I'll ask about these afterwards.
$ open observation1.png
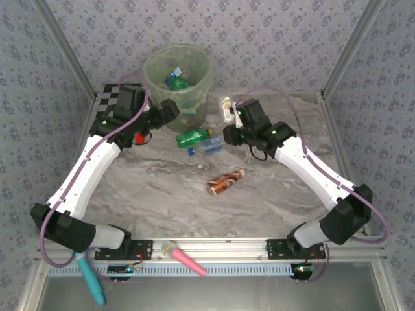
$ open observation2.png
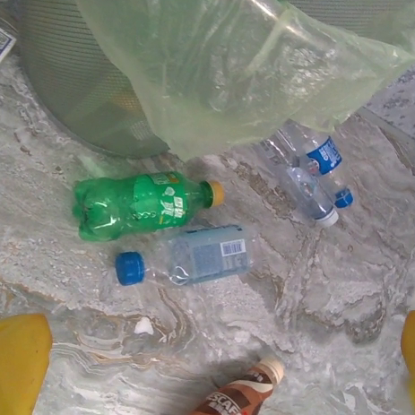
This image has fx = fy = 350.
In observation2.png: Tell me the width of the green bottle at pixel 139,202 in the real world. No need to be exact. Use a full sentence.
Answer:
For the green bottle at pixel 139,202, the width is 57mm.
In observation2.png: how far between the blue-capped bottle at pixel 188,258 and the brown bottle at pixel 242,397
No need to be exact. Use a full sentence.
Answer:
As the crow flies, the blue-capped bottle at pixel 188,258 to the brown bottle at pixel 242,397 is 166mm.
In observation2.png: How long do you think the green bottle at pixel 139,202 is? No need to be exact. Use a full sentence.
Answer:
The estimated length of the green bottle at pixel 139,202 is 158mm.
